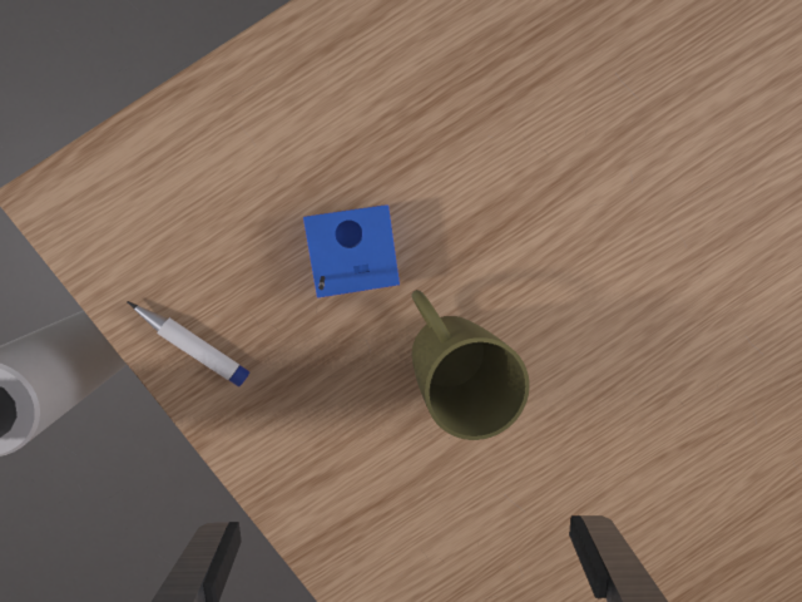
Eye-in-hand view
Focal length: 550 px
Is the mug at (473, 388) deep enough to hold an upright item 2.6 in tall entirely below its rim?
yes
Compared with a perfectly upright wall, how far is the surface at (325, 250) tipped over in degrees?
90°
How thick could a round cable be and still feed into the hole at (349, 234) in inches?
1.0 in
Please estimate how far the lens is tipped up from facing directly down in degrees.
12°
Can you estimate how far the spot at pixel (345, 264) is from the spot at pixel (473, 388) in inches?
6.8 in
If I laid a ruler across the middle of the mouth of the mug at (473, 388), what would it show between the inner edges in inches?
3.1 in
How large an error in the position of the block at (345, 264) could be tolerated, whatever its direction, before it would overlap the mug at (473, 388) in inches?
0.6 in
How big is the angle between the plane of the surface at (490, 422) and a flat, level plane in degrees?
89°
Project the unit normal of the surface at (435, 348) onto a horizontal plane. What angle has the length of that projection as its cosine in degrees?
1°
